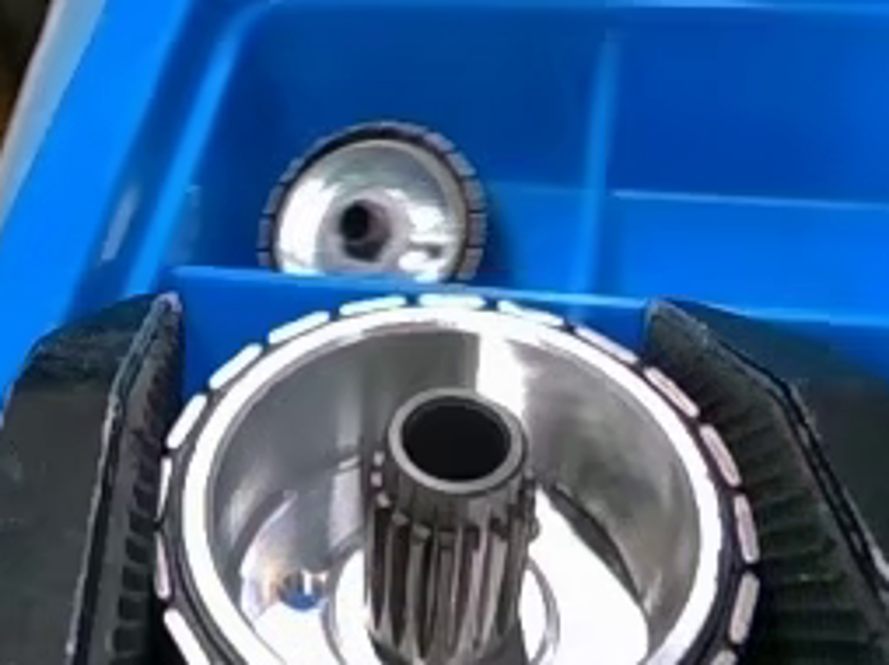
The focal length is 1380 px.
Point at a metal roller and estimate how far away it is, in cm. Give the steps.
Location: (460, 593)
Opposite edges: (166, 624), (750, 624)
Size in pixels = 750 − 166 = 584 px
True size ≈ 3.1 cm
Distance from the camera = focal length × true size / size in pixels = 1380 × 3.1 / 584 = 7.3 cm
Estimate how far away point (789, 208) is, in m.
0.197
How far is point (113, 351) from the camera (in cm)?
8.7
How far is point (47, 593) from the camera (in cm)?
6.6
